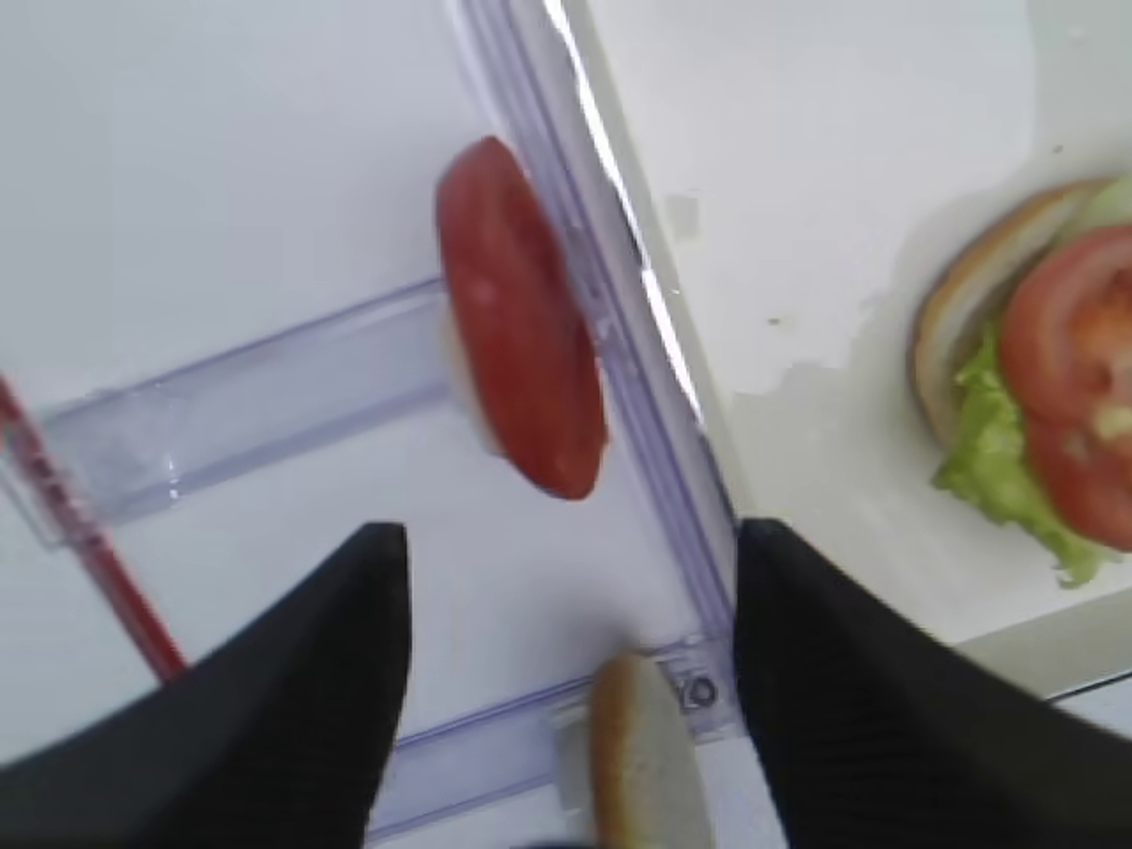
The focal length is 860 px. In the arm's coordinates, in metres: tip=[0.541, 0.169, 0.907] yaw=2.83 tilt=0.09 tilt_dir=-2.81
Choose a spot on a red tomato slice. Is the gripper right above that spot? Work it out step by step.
Red tomato slice: pixel (520, 322)
Spot straight below the gripper: (546, 416)
Gap right in the image: about -0.005 m
Gap up in the image: about 0.020 m
Image right, in the arm's axes = (cos(yaw), sin(yaw)) = (cos(2.83), sin(2.83)) = (-0.952, 0.307)
Image up, in the arm's axes = (-sin(yaw), cos(yaw)) = (-0.307, -0.952)
Move = gap right * image right + gap up * image up = -0.005 * (-0.952, 0.307) + 0.020 * (-0.307, -0.952) = (-0.001, -0.021) m
Goal = tip + move = (0.541, 0.169) + (-0.001, -0.021) = (0.540, 0.148) m
Length of the move = sqrt((-0.001)^2 + (-0.021)^2) = 0.021 m
Lined up (within 0.02 m)? 0.021 >= 0.02, so no
